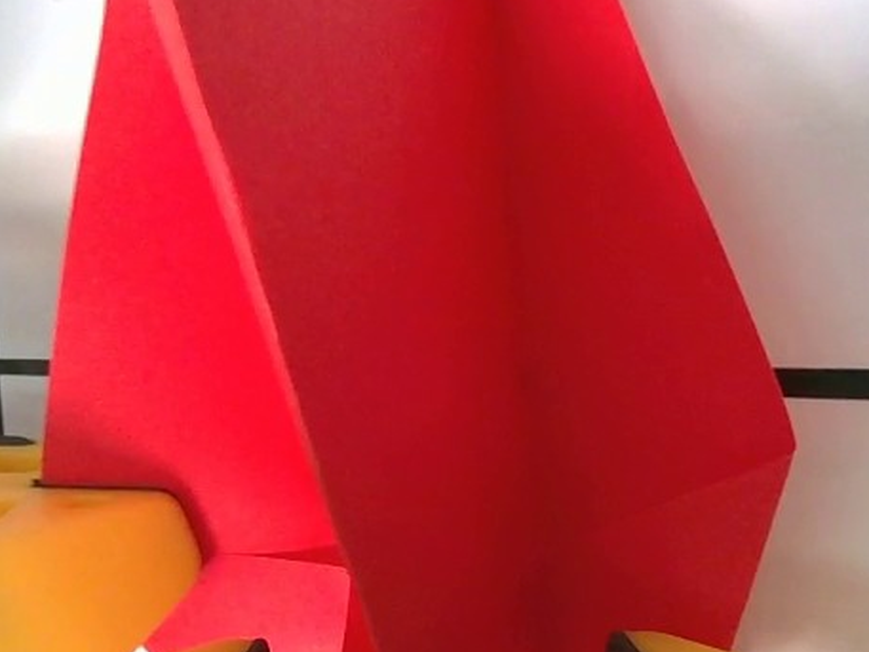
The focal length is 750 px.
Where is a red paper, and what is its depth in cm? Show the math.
Pixel: (518, 365)
Edge pixels: (52, 389), (776, 389)
Size in the image = 776 - 52 = 724 px
True size ~ 10.7 cm
Distance = focal length * true size / size in the image = 750 * 10.7 / 724 = 11.1 cm
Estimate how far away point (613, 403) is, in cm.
10.6
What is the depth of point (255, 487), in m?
0.121
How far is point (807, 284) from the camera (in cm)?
9.7
